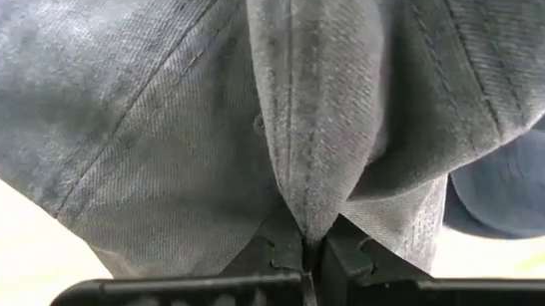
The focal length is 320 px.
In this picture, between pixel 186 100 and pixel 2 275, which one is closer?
pixel 186 100

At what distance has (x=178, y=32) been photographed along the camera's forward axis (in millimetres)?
87

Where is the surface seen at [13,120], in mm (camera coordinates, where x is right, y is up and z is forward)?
(-76, 10, 94)

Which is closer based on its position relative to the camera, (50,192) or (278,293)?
(278,293)

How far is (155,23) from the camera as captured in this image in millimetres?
87

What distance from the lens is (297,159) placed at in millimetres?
75

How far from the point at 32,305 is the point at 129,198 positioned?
12.95 inches

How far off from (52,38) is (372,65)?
87 mm

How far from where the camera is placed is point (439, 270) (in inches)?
18.78

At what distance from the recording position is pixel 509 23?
6.6cm

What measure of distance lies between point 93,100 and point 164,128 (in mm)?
21

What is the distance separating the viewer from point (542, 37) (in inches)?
2.58

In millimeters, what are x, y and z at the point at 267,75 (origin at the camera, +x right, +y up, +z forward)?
(-1, 17, 73)

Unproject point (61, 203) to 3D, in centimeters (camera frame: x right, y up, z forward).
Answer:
(-6.2, -1.5, 9.4)

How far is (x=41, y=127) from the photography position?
0.309 ft

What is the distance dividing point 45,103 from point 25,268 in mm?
330

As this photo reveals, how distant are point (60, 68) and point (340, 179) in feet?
0.272

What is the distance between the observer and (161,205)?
0.101 m

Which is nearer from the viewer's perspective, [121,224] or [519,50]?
[519,50]

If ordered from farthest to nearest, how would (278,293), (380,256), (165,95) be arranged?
(165,95) → (380,256) → (278,293)

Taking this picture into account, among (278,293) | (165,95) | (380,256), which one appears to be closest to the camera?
(278,293)

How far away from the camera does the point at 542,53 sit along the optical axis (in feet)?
0.218

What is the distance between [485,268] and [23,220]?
633 mm
